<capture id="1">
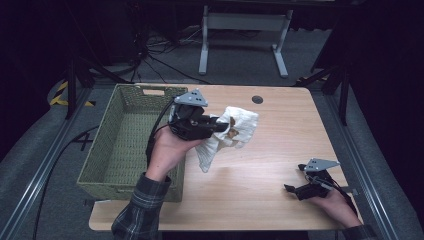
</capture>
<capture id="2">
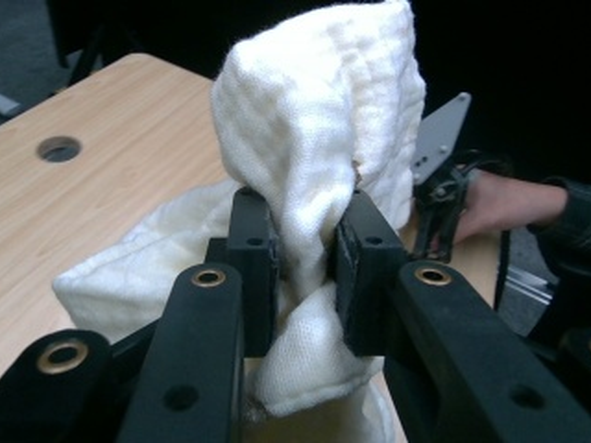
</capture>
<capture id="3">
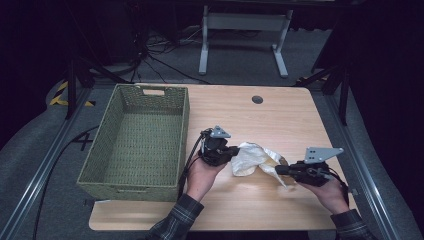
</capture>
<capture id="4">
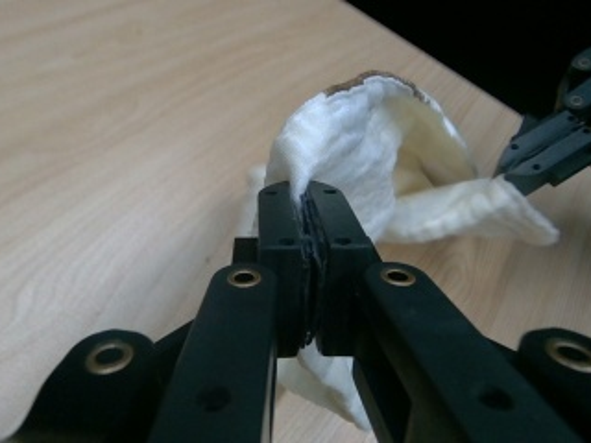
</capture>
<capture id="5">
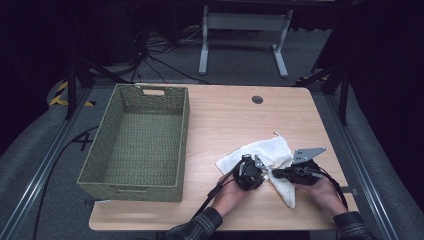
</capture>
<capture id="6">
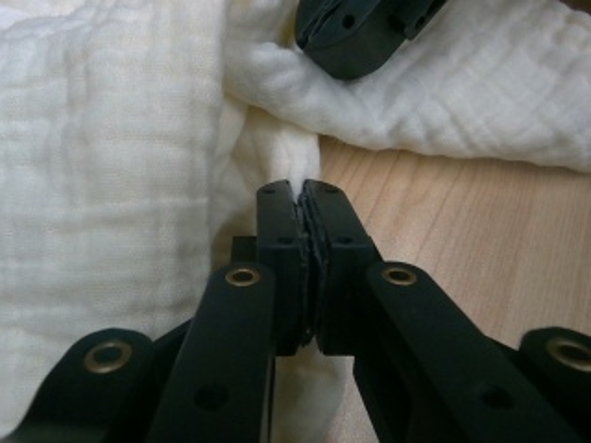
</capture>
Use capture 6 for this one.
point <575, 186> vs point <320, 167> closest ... Point <320, 167>.
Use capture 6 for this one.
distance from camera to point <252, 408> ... 49 mm.
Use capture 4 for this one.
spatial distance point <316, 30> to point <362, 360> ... 403 mm.
